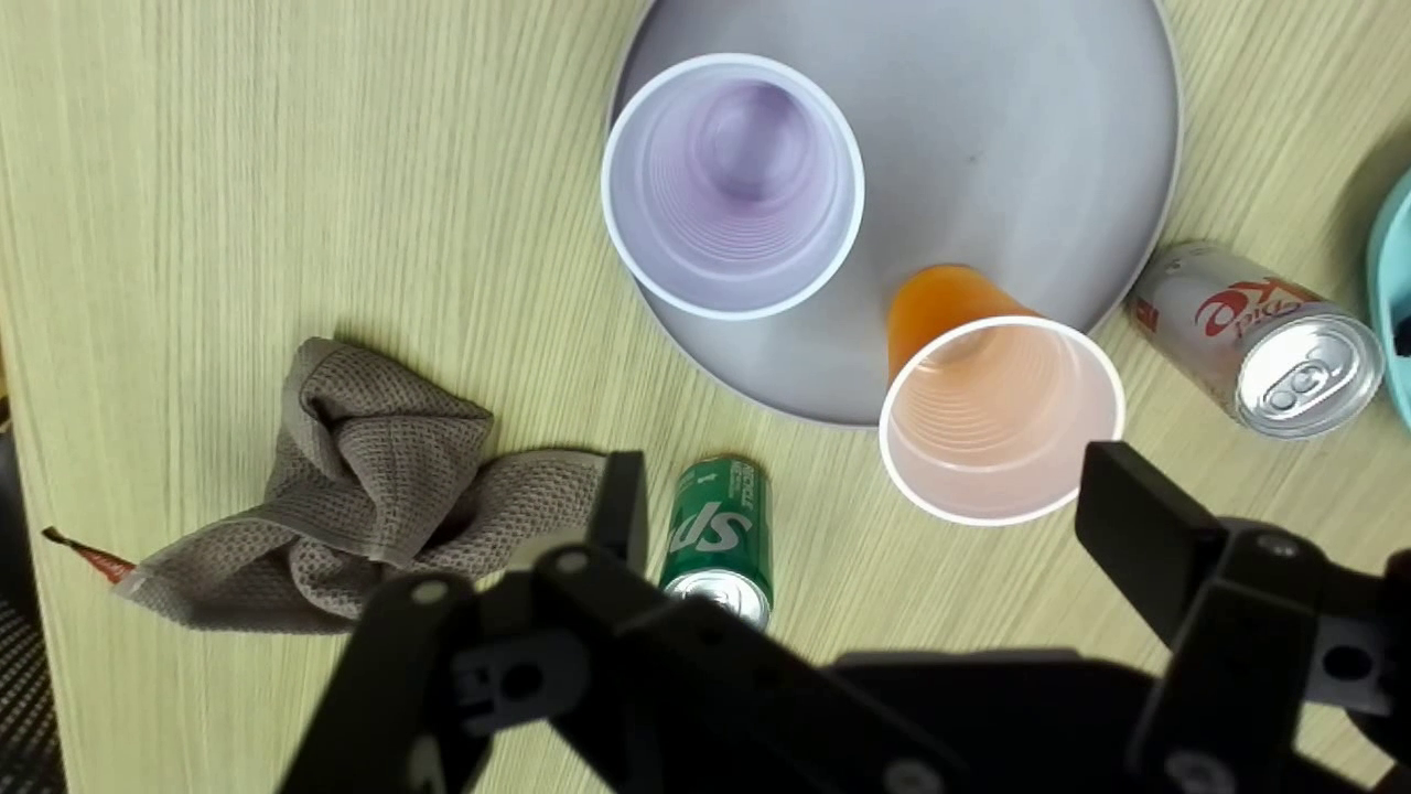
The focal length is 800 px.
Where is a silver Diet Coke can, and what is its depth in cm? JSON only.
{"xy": [1281, 354], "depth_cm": 31.1}
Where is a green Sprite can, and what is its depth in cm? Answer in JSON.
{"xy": [718, 553], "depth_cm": 38.2}
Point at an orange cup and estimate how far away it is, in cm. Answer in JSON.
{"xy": [1001, 404], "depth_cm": 38.3}
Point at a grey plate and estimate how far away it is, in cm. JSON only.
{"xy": [1006, 97], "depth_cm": 37.1}
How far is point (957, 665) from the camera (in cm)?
9.2
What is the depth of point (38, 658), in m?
0.87
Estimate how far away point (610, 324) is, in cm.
43.8
